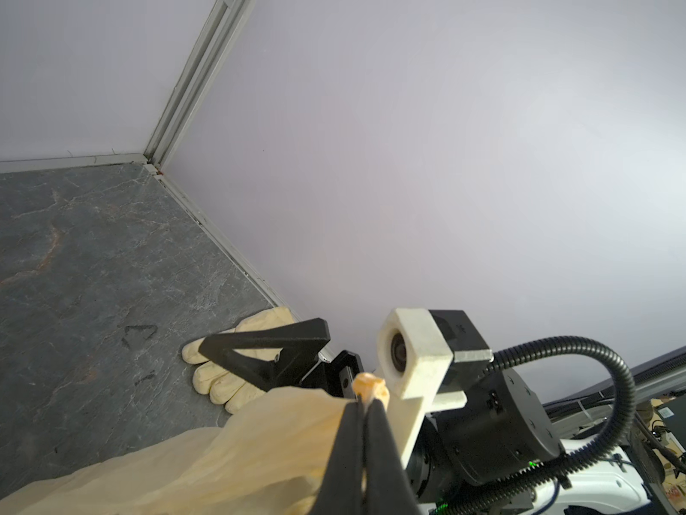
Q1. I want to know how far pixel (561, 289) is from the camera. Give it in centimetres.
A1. The camera is 55.1 centimetres from pixel (561, 289).

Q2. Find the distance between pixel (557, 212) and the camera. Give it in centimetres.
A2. It's roughly 51.0 centimetres from the lens.

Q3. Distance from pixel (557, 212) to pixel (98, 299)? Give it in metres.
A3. About 0.760 metres apart.

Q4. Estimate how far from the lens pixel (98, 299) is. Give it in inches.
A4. The depth is 17.2 inches.

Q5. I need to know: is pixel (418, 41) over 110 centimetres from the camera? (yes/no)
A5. No.

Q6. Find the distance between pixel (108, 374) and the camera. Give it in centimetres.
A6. The camera is 39.4 centimetres from pixel (108, 374).

